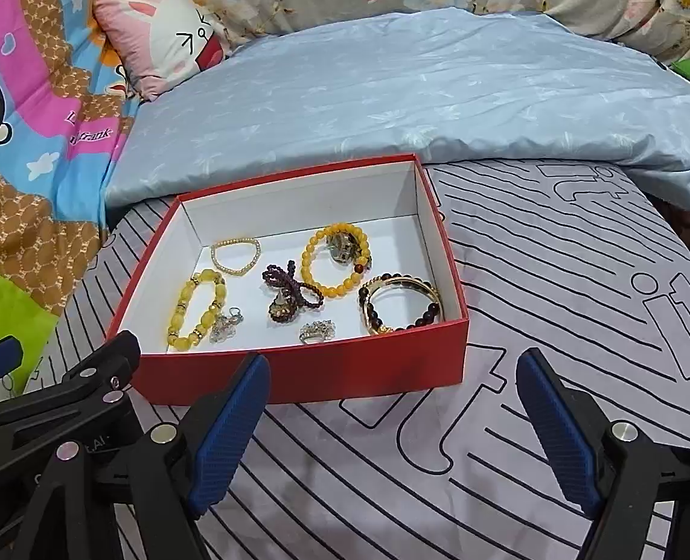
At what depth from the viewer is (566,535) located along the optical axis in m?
0.140

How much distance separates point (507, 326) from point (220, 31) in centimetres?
117.6

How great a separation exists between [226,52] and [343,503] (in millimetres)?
1212

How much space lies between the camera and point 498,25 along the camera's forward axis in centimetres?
76.8

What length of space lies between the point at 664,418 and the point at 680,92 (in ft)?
2.589

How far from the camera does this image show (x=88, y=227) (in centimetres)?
44.0

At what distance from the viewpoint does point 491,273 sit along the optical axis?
277 millimetres

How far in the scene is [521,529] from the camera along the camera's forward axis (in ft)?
0.498

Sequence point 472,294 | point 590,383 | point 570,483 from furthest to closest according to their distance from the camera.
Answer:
point 472,294, point 590,383, point 570,483

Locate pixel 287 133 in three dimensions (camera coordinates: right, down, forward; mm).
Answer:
(-78, -187, 453)

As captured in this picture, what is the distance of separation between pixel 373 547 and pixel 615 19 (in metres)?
1.308

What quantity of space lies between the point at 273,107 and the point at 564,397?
0.570 metres

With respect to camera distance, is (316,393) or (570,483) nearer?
(570,483)

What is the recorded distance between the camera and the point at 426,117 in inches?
16.49

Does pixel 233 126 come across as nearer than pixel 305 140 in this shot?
No

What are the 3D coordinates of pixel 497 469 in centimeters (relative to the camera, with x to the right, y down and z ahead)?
(8.2, 10.9, 17.9)

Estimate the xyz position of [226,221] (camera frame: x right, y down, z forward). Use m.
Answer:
(-0.117, -0.056, 0.351)

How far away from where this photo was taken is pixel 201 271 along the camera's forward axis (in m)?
0.347

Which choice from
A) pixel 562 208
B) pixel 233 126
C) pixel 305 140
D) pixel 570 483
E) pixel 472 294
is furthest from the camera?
pixel 233 126

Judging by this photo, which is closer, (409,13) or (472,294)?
(472,294)

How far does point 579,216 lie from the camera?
302 mm

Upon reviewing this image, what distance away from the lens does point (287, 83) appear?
0.618m

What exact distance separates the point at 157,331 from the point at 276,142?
0.893 ft
